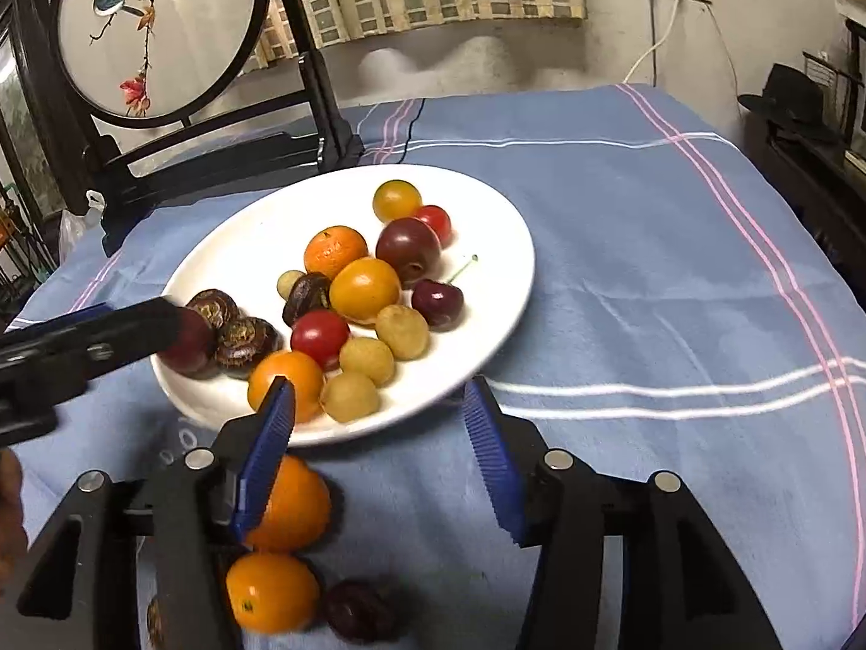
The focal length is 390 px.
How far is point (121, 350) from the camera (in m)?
0.10
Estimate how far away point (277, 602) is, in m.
0.10
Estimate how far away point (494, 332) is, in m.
0.17
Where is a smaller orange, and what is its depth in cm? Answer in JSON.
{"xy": [331, 247], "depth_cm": 24.5}
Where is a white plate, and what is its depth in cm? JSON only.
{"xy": [260, 242], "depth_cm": 32.1}
